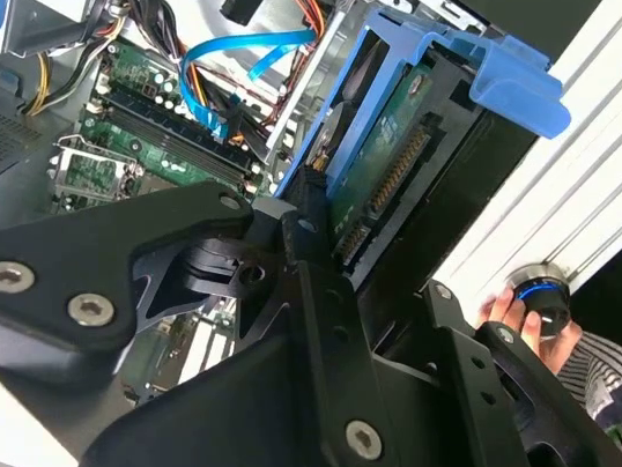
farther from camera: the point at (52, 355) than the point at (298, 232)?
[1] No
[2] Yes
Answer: 1
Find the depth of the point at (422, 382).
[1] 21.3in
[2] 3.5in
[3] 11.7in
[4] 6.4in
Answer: 2
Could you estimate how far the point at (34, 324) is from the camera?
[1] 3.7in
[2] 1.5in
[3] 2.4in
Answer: 3
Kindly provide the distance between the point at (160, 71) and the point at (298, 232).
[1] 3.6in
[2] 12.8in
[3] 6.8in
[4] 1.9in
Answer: 2
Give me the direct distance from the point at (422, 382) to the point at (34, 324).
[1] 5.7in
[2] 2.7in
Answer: 2
